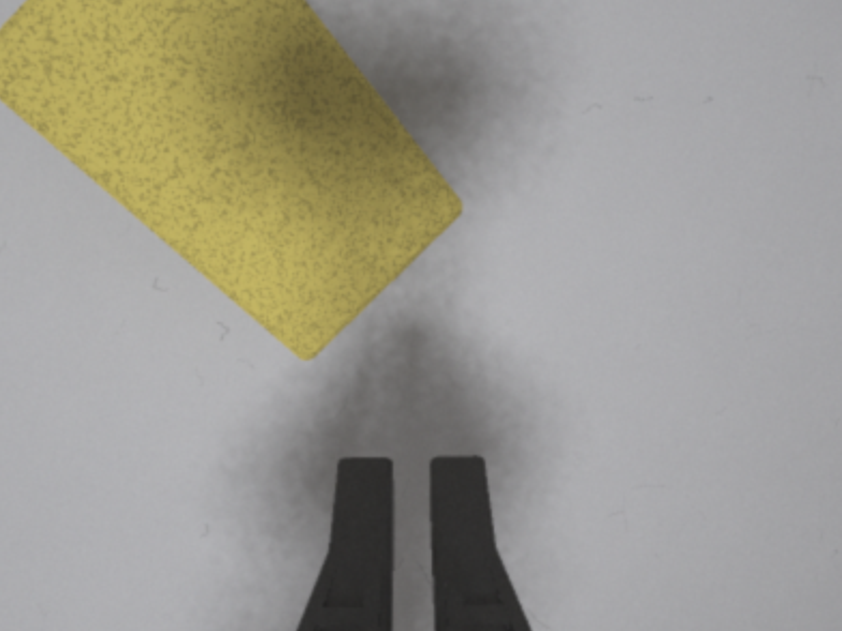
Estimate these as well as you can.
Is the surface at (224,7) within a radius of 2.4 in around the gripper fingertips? No
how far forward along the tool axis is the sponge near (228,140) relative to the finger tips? Around 2.5 in forward.
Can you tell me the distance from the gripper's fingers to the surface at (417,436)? Close to 4.3 in.
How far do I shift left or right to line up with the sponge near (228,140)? From here, 1.6 in left.
